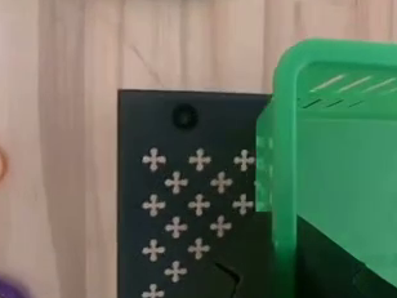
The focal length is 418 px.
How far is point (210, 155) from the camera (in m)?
0.147
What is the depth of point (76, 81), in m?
0.265
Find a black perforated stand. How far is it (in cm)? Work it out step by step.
Pixel: (178, 213)
Edges: (117, 201), (255, 201)
Size in the image = 255 - 117 = 138 px
Actual size ≈ 4.8 cm
Distance = focal length * actual size / size in the image = 418 * 4.8 / 138 = 14.5 cm
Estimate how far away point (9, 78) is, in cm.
25.7
